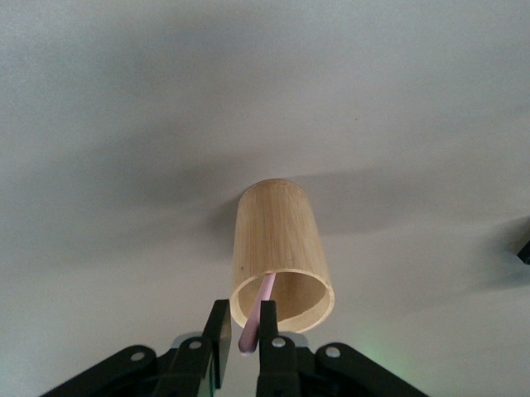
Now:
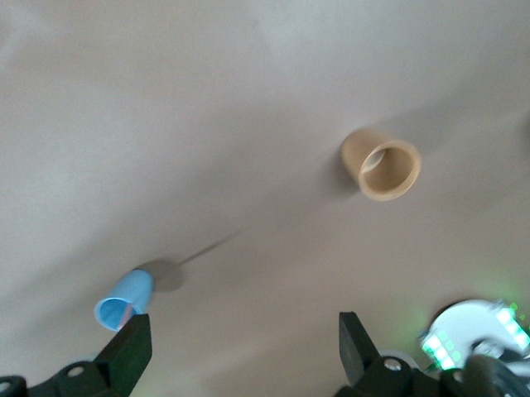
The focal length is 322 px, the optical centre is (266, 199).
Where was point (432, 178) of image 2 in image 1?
[351, 274]
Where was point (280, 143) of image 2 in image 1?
[131, 190]
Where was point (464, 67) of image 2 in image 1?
[439, 149]
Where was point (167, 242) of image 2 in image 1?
out of view
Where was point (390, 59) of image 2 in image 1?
[332, 109]
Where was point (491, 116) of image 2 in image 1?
[451, 220]
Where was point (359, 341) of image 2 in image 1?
on the gripper
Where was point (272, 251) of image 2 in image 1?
[116, 314]
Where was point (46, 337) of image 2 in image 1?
out of view
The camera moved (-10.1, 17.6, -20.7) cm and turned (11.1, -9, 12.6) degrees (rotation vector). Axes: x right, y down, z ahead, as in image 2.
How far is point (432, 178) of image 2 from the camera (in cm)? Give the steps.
Same point in image 1: (351, 274)
Lens distortion: small
Corrected for the turn = (351, 274) rotated by (-11.1, 9, -12.6) degrees = (439, 321)
Shift in y = 321 - 178 = 143 px
Pixels from centre = 321 - 199 = 122 px
Depth = (focal length * move down - pixels from centre * move ahead) / shift = (322 * 17.6 - 122 * (-20.7)) / 143 = (5667.2 - (-2525.4)) / 143 = 8192.6 / 143 = 57.3 cm
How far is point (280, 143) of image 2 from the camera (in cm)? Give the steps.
Same point in image 1: (131, 190)
Lens distortion: small
Corrected for the turn = (131, 190) rotated by (-11.1, 9, -12.6) degrees = (193, 275)
Shift in y = 275 - 143 = 132 px
Pixels from centre = 275 - 199 = 76 px
Depth = (focal length * move down - pixels from centre * move ahead) / shift = (322 * 17.6 - 76 * (-20.7)) / 132 = (5667.2 - (-1573.2)) / 132 = 7240.4 / 132 = 54.9 cm
